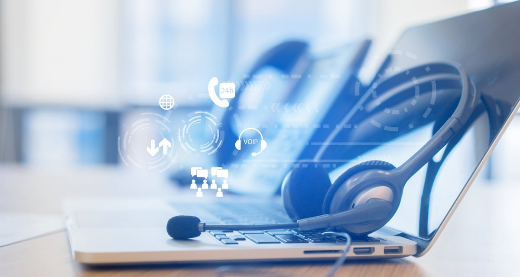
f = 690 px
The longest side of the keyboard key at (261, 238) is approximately 2.5 centimetres.
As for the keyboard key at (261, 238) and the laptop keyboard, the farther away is the laptop keyboard.
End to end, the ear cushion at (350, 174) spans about 5.1 centimetres.
